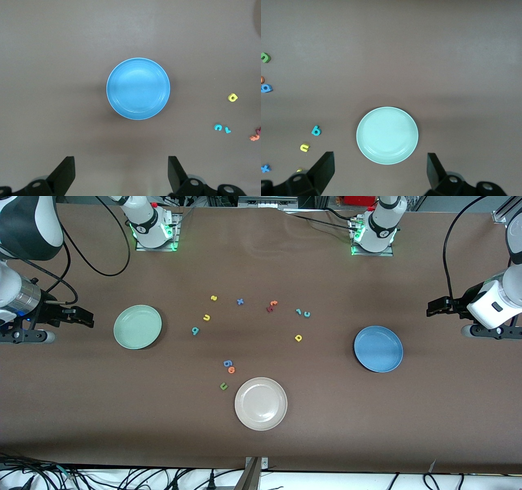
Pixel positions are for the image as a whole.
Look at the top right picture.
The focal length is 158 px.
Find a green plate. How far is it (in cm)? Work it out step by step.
Position in the image: (388, 135)
Edge pixels: (356, 135), (418, 135)
Span in pixels = 418 - 356 = 62 px
Real span ≈ 19.9 cm
Distance = focal length × real span / span in pixels = 158 × 19.9 / 62 = 50.7 cm
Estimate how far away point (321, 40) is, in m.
0.465
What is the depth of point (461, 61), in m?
0.487
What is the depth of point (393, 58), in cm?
48.0
